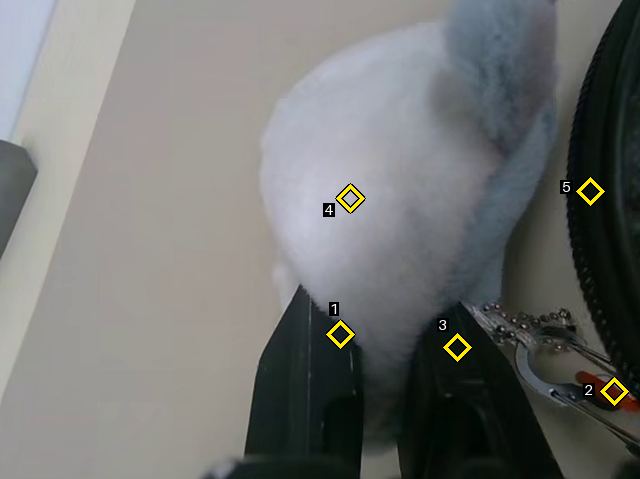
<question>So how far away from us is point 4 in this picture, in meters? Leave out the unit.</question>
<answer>0.067</answer>
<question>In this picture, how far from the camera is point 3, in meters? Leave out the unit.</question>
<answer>0.064</answer>
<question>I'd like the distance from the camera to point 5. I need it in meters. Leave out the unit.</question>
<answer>0.079</answer>
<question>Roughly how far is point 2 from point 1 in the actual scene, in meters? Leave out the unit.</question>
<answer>0.057</answer>
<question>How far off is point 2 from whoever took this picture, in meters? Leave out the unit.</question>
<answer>0.084</answer>
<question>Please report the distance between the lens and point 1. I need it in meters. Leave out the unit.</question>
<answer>0.064</answer>
